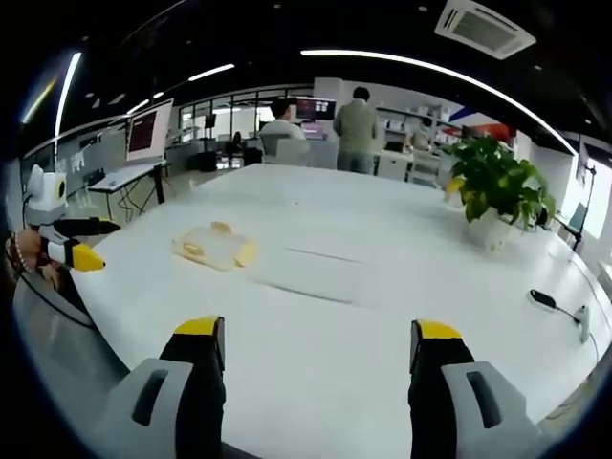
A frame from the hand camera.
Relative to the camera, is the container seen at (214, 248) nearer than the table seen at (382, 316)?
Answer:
No.
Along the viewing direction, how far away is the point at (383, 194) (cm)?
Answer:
80.2cm or so.
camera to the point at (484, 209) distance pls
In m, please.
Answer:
Roughly 0.402m.
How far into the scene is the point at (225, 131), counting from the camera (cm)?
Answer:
The camera is 482.4cm from the point at (225, 131).
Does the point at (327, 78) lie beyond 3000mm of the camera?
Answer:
Yes.
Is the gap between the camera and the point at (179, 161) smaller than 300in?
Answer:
Yes.
